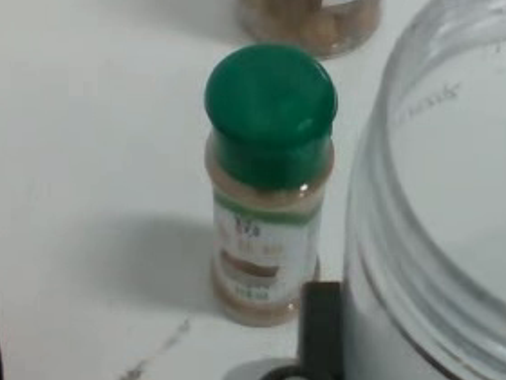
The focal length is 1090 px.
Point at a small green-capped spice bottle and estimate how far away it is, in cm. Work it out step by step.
Pixel: (270, 98)
Edge pixels: (214, 185), (324, 185)
Apparent size = 324 - 214 = 110 px
Physical size ~ 3.1 cm
Distance = focal length * physical size / apparent size = 1090 * 3.1 / 110 = 30.7 cm
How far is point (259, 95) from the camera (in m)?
0.293
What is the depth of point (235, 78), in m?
0.296
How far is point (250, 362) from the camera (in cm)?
35.9
